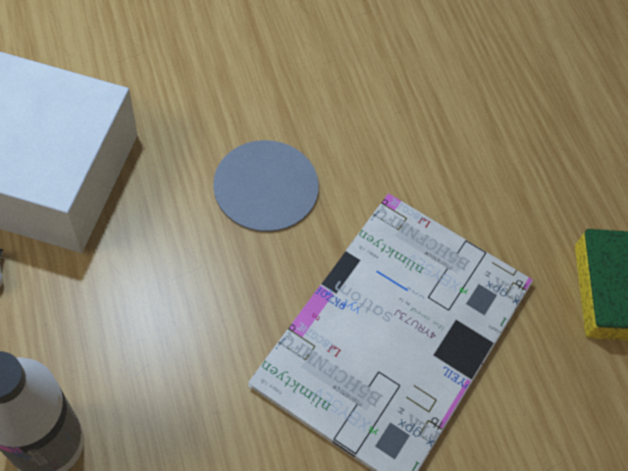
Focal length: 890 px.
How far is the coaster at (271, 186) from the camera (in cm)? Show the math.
True size ≈ 9.5 cm
Edges: (213, 186), (317, 186)
Size in the image = 317 - 213 = 104 px
Distance from the camera = focal length · true size / size in the image = 890 · 9.5 / 104 = 81.3 cm
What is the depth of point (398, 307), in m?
0.754
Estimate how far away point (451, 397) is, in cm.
72.0
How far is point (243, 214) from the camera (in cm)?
79.1
